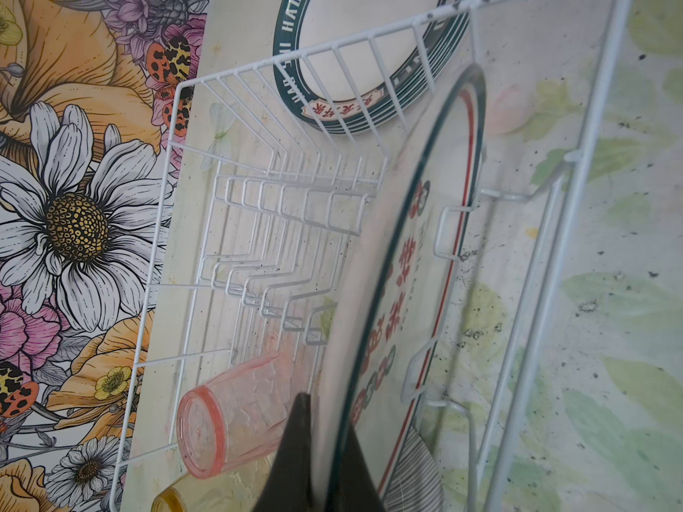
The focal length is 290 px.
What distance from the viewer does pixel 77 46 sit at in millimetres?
368

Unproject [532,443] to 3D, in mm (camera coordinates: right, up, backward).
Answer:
(124, -115, -205)

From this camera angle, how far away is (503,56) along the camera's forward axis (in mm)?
221

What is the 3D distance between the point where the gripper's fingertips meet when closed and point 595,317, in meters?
0.188

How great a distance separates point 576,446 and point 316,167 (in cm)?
29.0

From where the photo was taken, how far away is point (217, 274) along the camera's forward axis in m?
0.415

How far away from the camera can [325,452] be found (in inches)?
2.66

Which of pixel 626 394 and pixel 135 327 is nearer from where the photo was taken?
pixel 626 394

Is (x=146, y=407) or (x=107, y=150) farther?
(x=146, y=407)

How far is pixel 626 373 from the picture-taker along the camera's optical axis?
0.597 ft

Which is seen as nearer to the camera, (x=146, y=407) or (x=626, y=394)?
(x=626, y=394)

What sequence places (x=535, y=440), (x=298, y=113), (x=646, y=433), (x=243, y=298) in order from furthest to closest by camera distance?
(x=243, y=298) > (x=298, y=113) > (x=535, y=440) > (x=646, y=433)

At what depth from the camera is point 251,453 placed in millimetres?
231

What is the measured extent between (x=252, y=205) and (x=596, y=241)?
13.31 inches

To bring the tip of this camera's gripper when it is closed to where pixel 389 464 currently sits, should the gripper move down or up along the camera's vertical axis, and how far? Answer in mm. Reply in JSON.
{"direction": "down", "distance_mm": 66}

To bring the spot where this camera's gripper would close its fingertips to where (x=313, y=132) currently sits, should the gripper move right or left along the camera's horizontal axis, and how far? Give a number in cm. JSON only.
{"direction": "left", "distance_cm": 2.5}

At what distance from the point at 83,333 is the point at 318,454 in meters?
0.596

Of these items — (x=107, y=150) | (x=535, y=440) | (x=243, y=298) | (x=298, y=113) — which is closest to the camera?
(x=535, y=440)

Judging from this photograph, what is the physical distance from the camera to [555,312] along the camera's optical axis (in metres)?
0.200

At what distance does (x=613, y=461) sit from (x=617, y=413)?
0.026 meters

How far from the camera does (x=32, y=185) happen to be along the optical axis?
1.207ft

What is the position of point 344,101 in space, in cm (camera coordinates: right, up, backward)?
(0.2, 13.5, -26.6)

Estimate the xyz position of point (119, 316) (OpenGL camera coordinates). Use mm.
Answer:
(-410, -104, -503)

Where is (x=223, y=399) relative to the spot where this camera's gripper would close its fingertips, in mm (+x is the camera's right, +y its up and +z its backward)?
(-86, -58, -129)

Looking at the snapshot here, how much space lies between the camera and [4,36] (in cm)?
31.4

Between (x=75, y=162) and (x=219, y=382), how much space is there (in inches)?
16.07

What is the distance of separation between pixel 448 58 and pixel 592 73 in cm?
8.9
